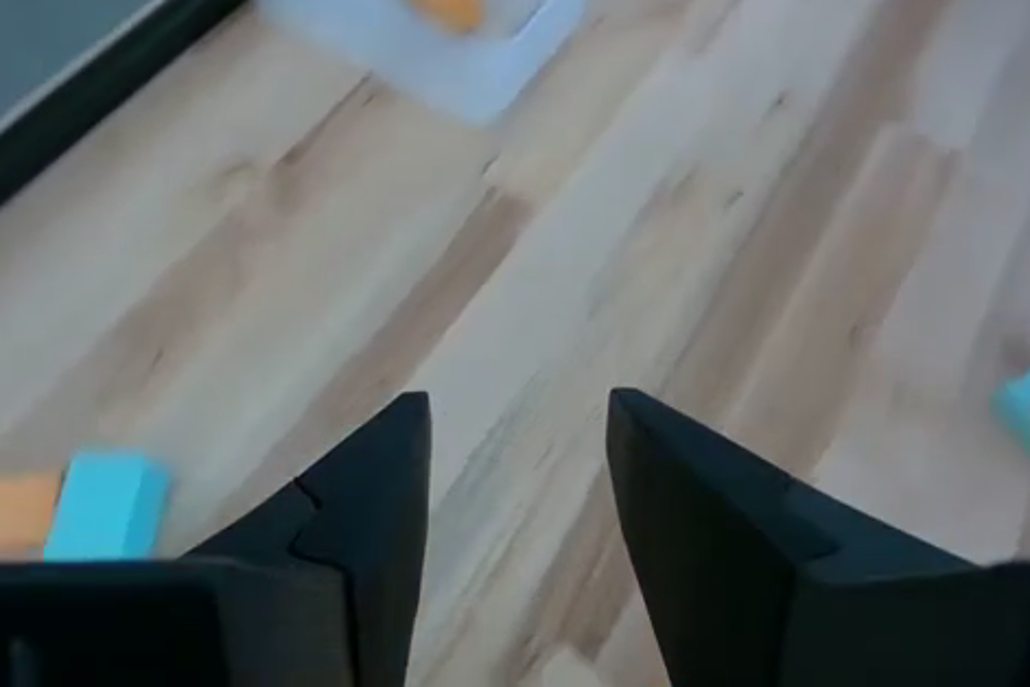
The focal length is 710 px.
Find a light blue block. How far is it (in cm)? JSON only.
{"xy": [112, 497], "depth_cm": 27.5}
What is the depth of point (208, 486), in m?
0.31
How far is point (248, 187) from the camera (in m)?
0.38
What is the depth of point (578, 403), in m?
0.33
